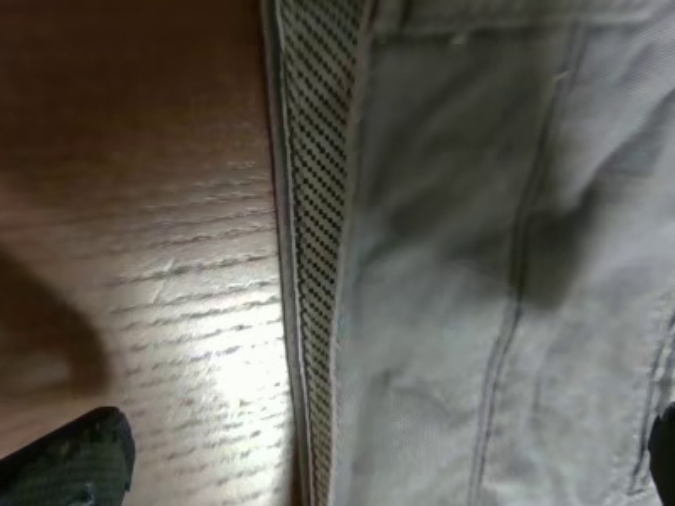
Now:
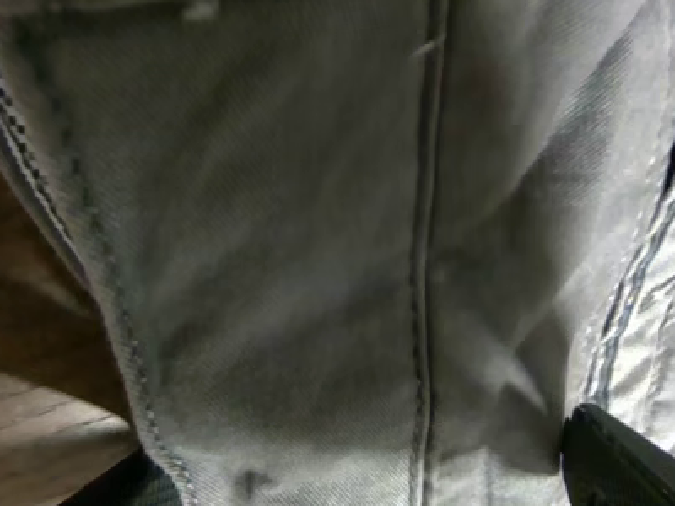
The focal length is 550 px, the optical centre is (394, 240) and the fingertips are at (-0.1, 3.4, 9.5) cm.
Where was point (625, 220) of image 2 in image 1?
out of view
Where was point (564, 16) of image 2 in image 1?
[646, 66]
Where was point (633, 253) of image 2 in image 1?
out of view
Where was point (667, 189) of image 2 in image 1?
out of view
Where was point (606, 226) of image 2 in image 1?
[663, 218]
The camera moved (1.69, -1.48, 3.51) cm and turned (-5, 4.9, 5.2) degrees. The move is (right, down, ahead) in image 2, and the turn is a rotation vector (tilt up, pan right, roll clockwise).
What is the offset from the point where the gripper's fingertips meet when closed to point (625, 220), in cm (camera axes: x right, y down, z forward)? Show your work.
Match in image 1: out of view, so can't triangulate
Depth by eye ≈ 10.1 cm
Right of the camera = (x - centre x) × depth / focal length = (625 - 394) × 10.1 / 550 = 4.2 cm
Down from the camera = (y - centre y) × depth / focal length = (220 - 240) × 10.1 / 550 = -0.4 cm
Offset = (right, down, depth) - fingertips = (4.2, -0.4, 10.1) - (-0.1, 3.4, 9.5) = (4.3, -3.8, 0.6) cm
Between the fingers? no
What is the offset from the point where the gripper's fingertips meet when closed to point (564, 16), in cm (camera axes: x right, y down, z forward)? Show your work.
Match in image 1: (646, 66)
Lens distortion: too large to triangulate
Depth by eye ≈ 7.7 cm
Right of the camera = (x - centre x) × depth / focal length = (564 - 394) × 7.7 / 550 = 2.4 cm
Down from the camera = (y - centre y) × depth / focal length = (16 - 240) × 7.7 / 550 = -3.1 cm
Offset = (right, down, depth) - fingertips = (2.4, -3.1, 7.7) - (-0.1, 3.4, 9.5) = (2.5, -6.5, -1.8) cm
Between the fingers? no
